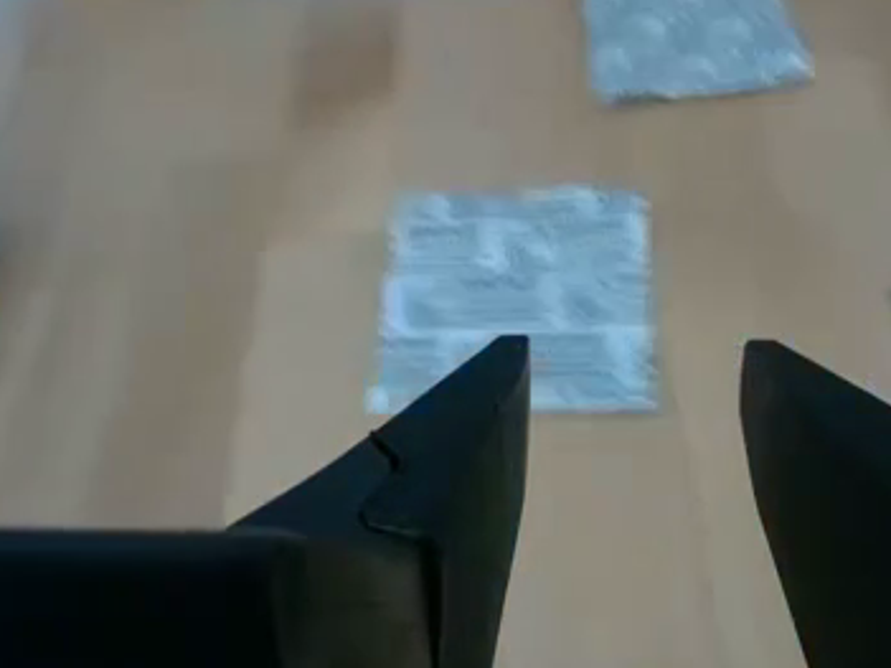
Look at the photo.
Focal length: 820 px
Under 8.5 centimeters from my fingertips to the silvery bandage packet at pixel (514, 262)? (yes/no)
no
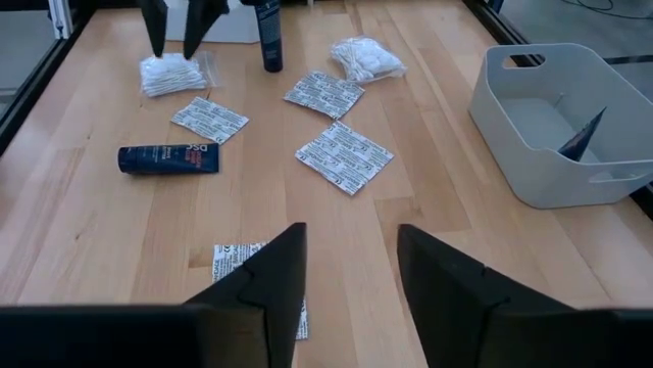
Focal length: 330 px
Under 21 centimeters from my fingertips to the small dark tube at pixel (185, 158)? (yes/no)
no
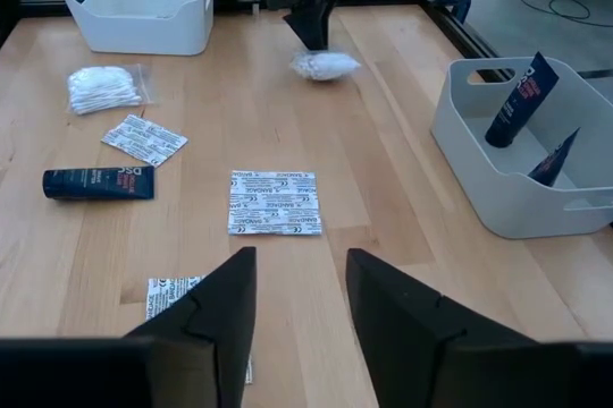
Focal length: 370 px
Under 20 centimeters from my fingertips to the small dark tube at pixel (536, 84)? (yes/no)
no
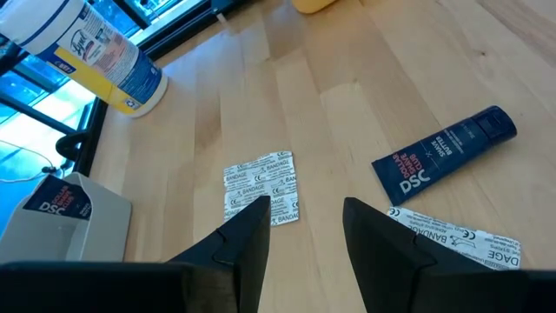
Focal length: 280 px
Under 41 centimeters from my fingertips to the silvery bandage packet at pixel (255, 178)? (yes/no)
yes
